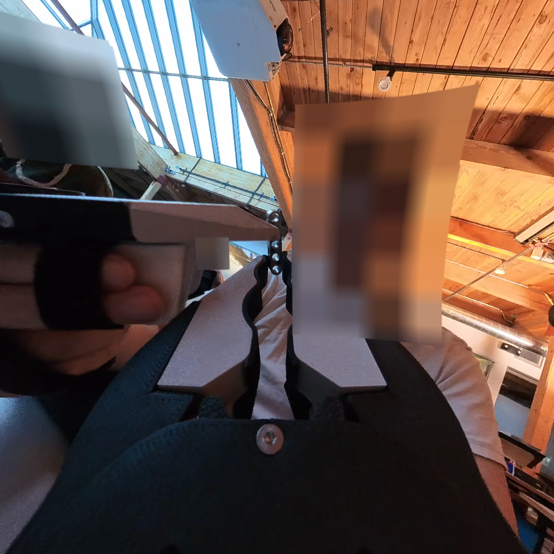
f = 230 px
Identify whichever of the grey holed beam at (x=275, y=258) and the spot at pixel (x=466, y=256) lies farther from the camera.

The spot at pixel (x=466, y=256)

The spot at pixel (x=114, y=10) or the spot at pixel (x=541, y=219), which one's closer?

The spot at pixel (x=541, y=219)

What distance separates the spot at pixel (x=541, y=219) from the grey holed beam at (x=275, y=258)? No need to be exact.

341 centimeters

